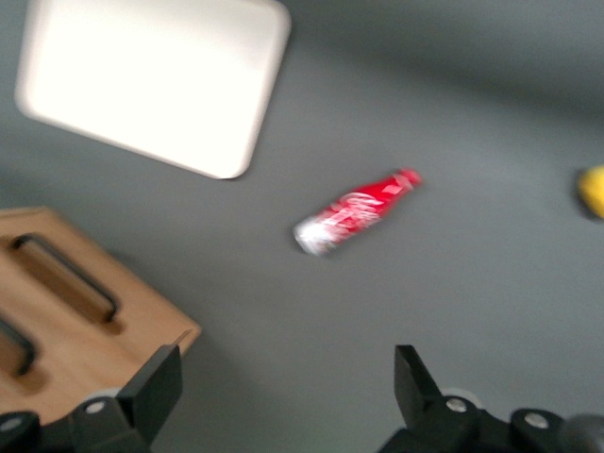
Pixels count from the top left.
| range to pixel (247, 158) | 56.5cm. |
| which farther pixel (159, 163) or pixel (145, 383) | Pixel (159, 163). |
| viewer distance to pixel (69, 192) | 59.7cm. |
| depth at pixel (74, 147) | 58.5cm. |
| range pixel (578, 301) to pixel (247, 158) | 55.6cm. |
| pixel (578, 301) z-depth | 55.3cm. |
